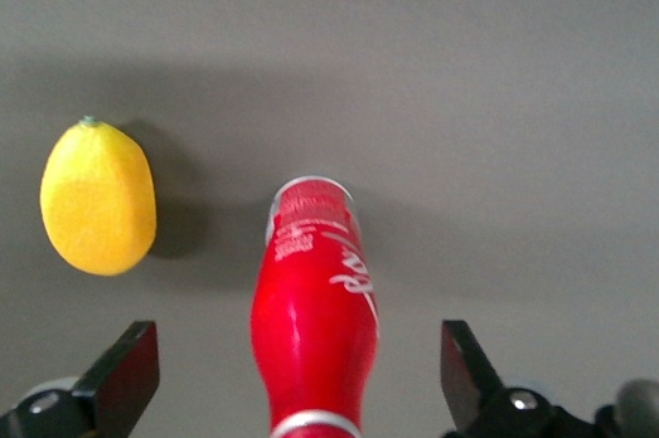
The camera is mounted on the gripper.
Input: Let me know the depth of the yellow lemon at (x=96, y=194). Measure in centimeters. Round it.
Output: Approx. 22 centimeters
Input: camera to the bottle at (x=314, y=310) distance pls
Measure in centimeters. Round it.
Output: Approx. 16 centimeters
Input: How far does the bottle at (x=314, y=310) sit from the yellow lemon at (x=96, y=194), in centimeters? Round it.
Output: Approx. 13 centimeters
